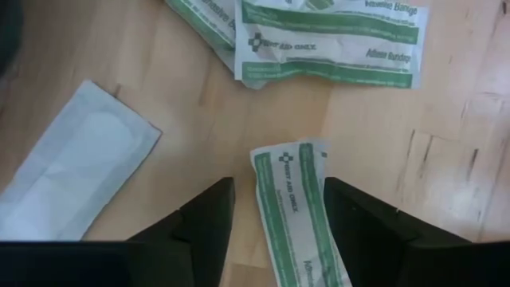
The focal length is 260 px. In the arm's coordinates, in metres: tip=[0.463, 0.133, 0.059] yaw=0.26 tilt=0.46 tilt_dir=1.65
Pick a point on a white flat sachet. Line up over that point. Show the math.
White flat sachet: pixel (76, 171)
Going straight down, the gripper lands at: (280, 191)
Offset right in the image ≈ -0.079 m
Offset up in the image ≈ 0.009 m
Image right, in the arm's axes = (cos(yaw), sin(yaw)) = (cos(0.26), sin(0.26)) = (0.966, 0.257)
Image up, in the arm's axes = (-sin(yaw), cos(yaw)) = (-0.257, 0.966)
Move = offset right * image right + offset up * image up = -0.079 * (0.966, 0.257) + 0.009 * (-0.257, 0.966) = (-0.079, -0.012) m
Target = tip + move = (0.463, 0.133) + (-0.079, -0.012) = (0.384, 0.121) m
Length of the move = sqrt((-0.079)^2 + (-0.012)^2) = 0.080 m
Lined up already (within 0.02 m)? 0.080 >= 0.02, so no
